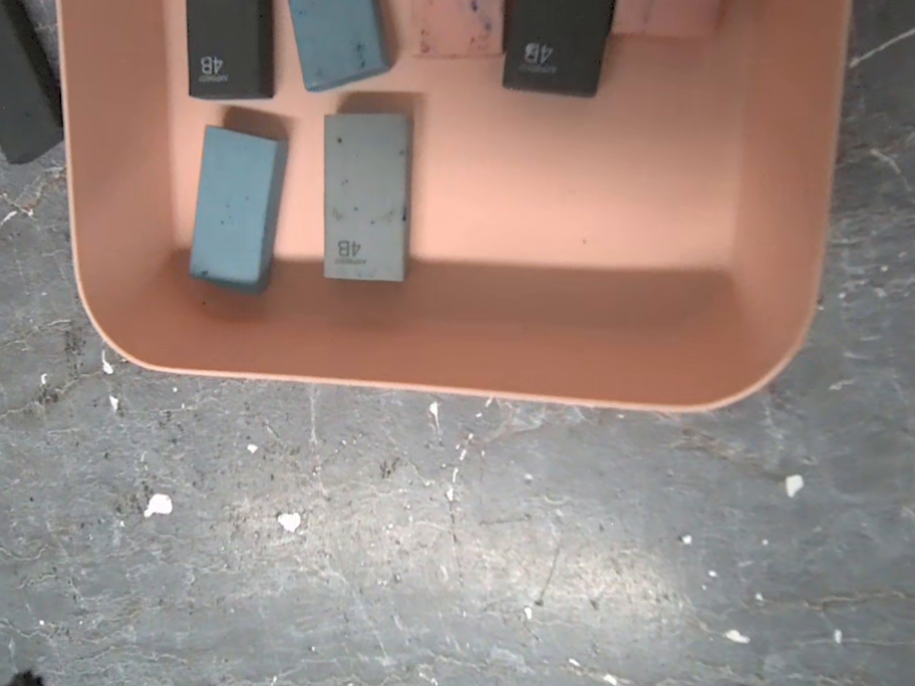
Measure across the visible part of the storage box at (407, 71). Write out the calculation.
Physical size ≈ 19.0 cm
Endpoints: (60, 71), (845, 71)
Size in the image = 845 - 60 = 785 px
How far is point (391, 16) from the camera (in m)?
0.196
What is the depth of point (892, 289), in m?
0.179
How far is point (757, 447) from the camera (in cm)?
19.5
